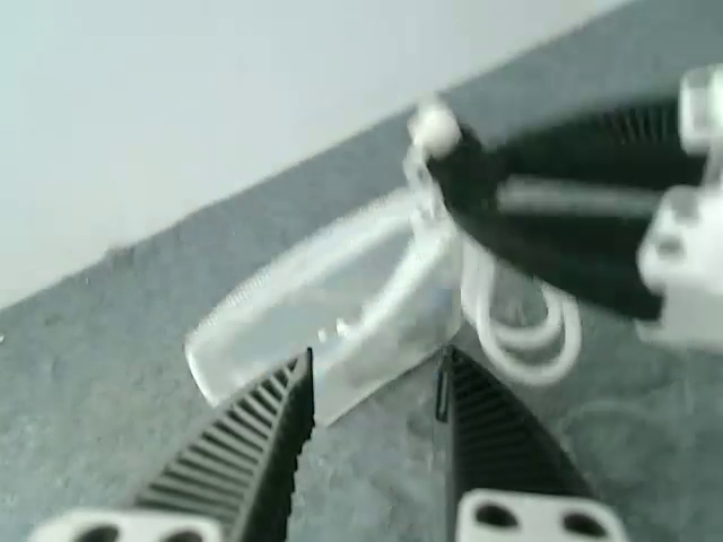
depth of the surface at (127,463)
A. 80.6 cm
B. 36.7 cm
B. 36.7 cm
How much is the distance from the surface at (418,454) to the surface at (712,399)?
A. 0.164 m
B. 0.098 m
A. 0.164 m
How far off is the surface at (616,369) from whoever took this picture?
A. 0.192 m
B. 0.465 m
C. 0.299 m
C. 0.299 m
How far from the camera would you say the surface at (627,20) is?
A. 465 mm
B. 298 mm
A. 465 mm
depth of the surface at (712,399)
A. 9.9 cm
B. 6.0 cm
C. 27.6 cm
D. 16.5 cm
C. 27.6 cm
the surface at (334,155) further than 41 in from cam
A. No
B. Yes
A. No
